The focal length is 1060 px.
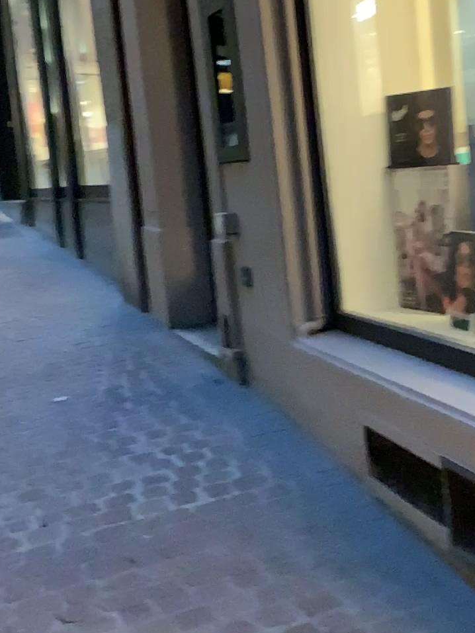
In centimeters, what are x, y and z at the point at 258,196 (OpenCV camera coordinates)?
(8, -44, 386)

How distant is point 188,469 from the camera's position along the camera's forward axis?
11.5ft

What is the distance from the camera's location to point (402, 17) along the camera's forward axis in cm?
365

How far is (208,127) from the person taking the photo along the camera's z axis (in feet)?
14.3

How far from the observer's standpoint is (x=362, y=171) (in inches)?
143

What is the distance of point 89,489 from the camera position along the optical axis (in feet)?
11.3

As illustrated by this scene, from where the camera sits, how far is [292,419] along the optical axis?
3798 millimetres

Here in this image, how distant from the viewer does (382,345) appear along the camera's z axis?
10.5ft

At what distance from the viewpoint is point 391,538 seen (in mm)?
2815

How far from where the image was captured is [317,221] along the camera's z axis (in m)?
3.64

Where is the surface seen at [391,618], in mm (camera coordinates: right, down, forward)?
(350, 678, 2409)
